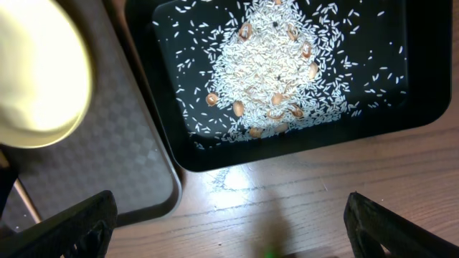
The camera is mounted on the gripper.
The TCP reaches the yellow plate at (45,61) after a tool-frame translation of 8.2 inches to the left, 1.2 inches up and 7.8 inches forward.
To line the gripper up with the shallow black rectangular tray at (427,31), it needs to move 7.3 inches to the right.
Measured along the approach axis, the fingertips are short of the shallow black rectangular tray at (427,31) by 6.3 inches.
In tool coordinates, the vertical delta from the gripper's pointing axis to the shallow black rectangular tray at (427,31) is 2.5 inches up.
